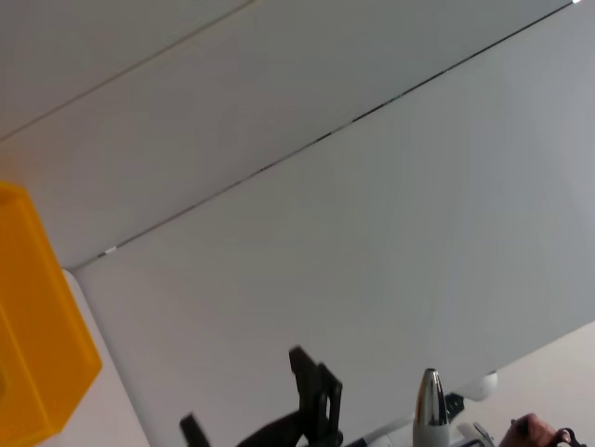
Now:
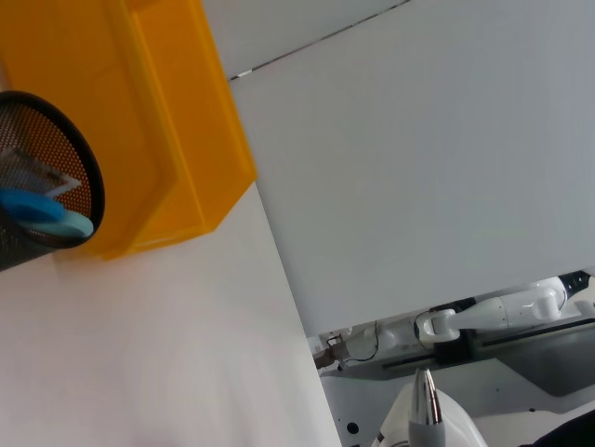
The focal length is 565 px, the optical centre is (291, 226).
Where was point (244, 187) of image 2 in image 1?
[91, 377]
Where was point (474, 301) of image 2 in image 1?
[366, 445]
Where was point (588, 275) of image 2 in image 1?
[463, 398]
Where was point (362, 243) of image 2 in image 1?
[232, 411]
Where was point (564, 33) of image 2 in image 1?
[374, 196]
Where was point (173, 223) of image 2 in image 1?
[13, 434]
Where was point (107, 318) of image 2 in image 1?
out of view
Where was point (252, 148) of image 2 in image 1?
[109, 331]
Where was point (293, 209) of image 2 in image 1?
[158, 388]
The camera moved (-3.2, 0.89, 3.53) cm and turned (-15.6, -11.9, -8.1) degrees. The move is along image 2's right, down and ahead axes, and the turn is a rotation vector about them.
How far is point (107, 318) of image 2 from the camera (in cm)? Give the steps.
Same point in image 1: out of view, so can't triangulate
Depth ~ 45.0 cm
